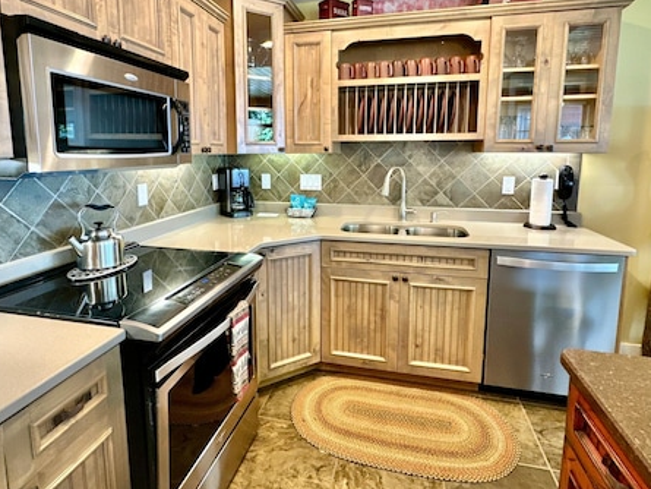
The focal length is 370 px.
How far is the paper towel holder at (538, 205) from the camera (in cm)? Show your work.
Edge pixels: (540, 174), (540, 229)
Real span: about 34.7 cm
Span in pixels = 229 - 174 = 55 px
Distance = focal length * real span / span in pixels = 370 * 34.7 / 55 = 233.4 cm
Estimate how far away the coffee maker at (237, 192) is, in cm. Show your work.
Edge pixels: (234, 166), (234, 217)
Real span: about 37.6 cm
Span in pixels = 217 - 166 = 51 px
Distance = focal length * real span / span in pixels = 370 * 37.6 / 51 = 272.8 cm
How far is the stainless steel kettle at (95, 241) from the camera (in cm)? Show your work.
Edge pixels: (95, 203), (95, 271)
Real span: about 27.7 cm
Span in pixels = 271 - 203 = 68 px
Distance = focal length * real span / span in pixels = 370 * 27.7 / 68 = 150.7 cm
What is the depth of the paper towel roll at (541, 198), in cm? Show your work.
Edge pixels: (543, 174), (540, 228)
Real span: about 33.8 cm
Span in pixels = sqrt((543 - 540)^2 + (228 - 174)^2) = 54 px
Distance = focal length * real span / span in pixels = 370 * 33.8 / 54 = 231.6 cm
